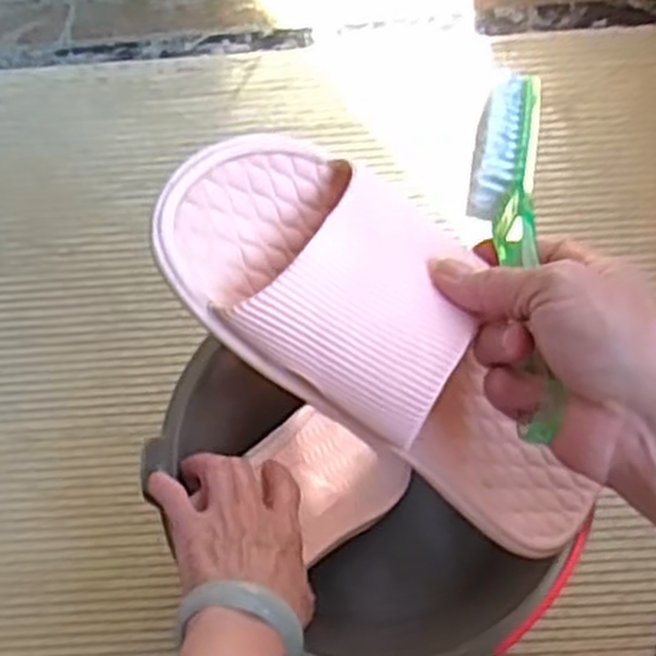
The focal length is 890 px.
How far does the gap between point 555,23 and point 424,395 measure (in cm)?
65.9

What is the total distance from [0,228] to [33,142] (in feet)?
0.296

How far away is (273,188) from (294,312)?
0.066 metres

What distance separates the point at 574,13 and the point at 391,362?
2.190 ft

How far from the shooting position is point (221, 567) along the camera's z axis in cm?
48.8

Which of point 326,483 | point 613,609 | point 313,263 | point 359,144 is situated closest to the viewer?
point 313,263

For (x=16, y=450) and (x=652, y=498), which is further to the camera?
(x=16, y=450)

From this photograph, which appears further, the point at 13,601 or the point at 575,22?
the point at 575,22

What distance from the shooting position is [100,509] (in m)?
0.747

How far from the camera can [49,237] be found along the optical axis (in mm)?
829

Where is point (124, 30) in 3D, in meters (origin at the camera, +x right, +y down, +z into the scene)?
(-0.202, -0.295, 0.926)

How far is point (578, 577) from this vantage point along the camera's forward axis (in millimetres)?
721

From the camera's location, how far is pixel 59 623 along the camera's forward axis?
2.345ft

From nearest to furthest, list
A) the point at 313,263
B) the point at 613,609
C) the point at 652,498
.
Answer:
the point at 652,498, the point at 313,263, the point at 613,609

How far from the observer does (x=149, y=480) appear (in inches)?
21.09

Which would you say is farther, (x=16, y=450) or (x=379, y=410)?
(x=16, y=450)

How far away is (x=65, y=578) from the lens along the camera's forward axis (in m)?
0.728

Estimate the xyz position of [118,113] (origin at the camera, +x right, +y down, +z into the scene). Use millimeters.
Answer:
(-197, -202, 871)

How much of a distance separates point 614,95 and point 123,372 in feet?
1.709

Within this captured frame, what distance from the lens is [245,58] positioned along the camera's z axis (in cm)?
89.0

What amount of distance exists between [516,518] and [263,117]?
0.537 meters

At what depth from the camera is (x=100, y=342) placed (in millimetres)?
802

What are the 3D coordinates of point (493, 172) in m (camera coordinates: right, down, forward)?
(0.072, -0.067, 0.389)
